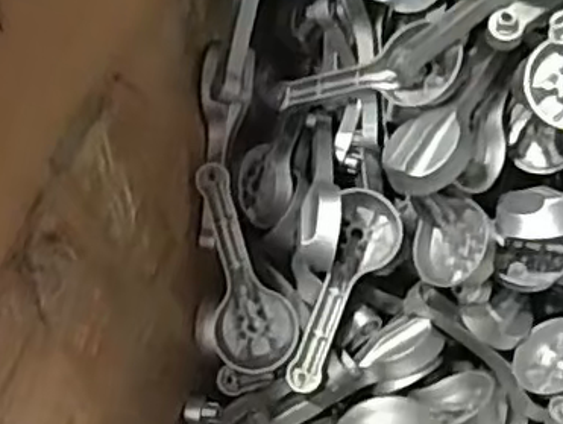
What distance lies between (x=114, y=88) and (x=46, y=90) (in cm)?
6.8

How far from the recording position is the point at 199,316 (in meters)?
0.610

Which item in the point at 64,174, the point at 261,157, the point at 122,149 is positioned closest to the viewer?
the point at 64,174

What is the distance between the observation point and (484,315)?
1.934ft

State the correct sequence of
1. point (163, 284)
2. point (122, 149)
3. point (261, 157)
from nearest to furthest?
point (122, 149), point (163, 284), point (261, 157)

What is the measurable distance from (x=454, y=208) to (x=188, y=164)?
17.6cm

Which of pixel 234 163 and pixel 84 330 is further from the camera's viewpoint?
pixel 234 163

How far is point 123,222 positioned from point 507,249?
0.258 metres

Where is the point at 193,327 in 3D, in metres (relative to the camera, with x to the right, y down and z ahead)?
(-0.060, 0.079, 0.606)

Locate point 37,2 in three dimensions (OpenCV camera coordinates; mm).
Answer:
(-108, -93, 393)

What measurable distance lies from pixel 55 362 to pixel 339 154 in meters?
0.275

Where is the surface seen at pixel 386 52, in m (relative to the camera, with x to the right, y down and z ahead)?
(0.068, -0.103, 0.576)

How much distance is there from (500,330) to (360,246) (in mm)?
107

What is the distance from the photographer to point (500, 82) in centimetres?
57.8

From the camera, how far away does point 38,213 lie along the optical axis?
427 mm

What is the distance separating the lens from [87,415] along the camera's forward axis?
48.4 cm

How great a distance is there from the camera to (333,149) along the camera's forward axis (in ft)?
2.084

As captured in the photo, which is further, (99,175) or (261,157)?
(261,157)

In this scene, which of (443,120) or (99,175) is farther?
(443,120)

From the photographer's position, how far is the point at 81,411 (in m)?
0.476

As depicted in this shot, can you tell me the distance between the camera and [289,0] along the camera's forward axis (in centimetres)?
65.1

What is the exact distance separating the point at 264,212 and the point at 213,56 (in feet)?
0.386

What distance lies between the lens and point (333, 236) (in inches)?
22.05
